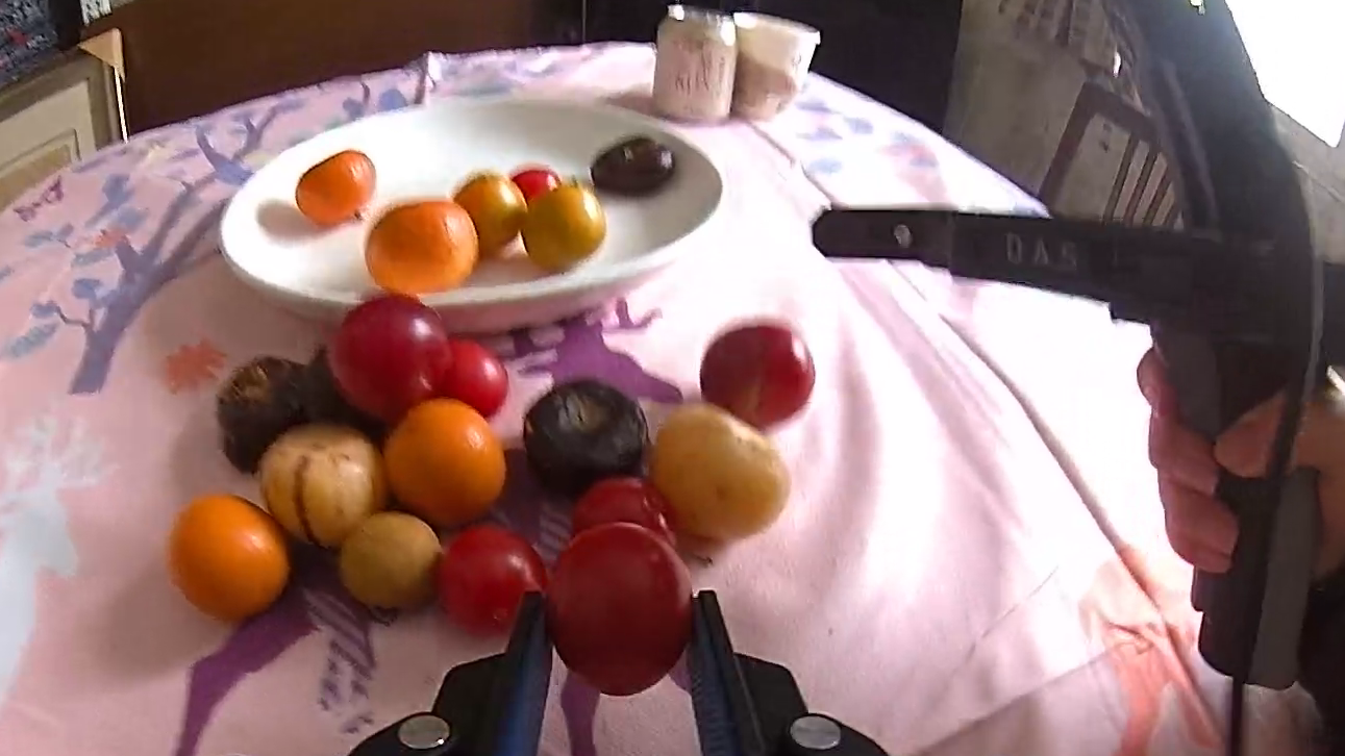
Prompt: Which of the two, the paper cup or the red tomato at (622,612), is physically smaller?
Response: the red tomato

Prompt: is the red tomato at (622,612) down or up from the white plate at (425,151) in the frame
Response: down

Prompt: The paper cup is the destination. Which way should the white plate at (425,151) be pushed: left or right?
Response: right

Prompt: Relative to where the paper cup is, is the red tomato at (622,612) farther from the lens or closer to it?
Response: closer

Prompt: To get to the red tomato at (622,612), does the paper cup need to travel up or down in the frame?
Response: down

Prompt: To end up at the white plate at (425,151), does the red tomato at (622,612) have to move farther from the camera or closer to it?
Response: farther

